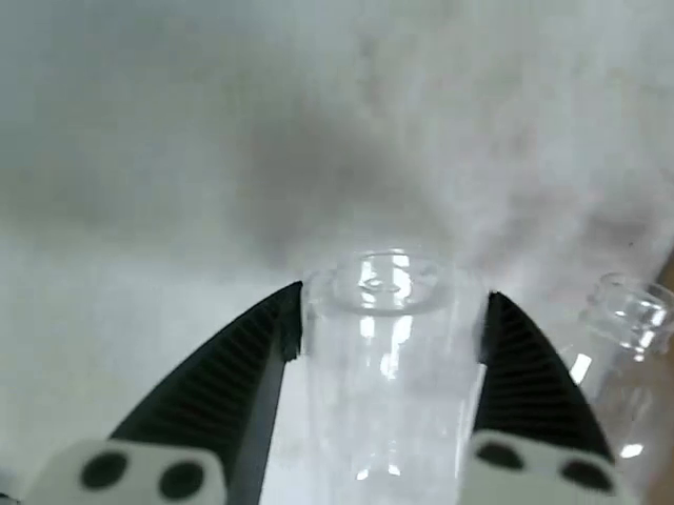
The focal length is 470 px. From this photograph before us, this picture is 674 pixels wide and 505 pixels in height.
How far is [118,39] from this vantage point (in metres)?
0.13

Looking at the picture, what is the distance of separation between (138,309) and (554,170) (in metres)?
0.13

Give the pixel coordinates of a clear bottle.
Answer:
(389,348)

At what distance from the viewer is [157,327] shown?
0.504ft

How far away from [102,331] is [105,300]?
0.01 meters

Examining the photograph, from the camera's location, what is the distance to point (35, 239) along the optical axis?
146 mm

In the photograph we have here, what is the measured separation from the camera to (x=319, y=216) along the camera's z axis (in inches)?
5.61

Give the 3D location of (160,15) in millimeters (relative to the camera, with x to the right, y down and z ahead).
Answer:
(-50, -63, 127)

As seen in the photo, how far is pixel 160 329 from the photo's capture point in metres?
0.15

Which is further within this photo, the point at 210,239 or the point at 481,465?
the point at 210,239

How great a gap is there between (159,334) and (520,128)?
127mm

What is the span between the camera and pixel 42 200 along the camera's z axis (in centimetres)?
14.3

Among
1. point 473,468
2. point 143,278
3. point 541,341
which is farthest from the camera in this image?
point 143,278

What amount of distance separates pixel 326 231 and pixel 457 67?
5.9 cm

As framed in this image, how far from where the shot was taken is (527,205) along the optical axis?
0.462 ft

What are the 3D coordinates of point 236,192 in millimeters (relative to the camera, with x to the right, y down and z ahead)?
(-33, -18, 141)

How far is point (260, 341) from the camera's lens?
0.11 meters

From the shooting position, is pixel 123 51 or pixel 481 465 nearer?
pixel 481 465
